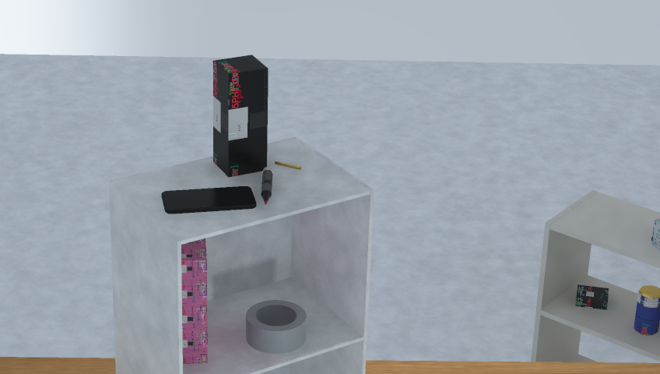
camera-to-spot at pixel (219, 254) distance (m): 2.9
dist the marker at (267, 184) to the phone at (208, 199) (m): 0.1
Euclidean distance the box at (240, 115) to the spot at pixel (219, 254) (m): 0.3
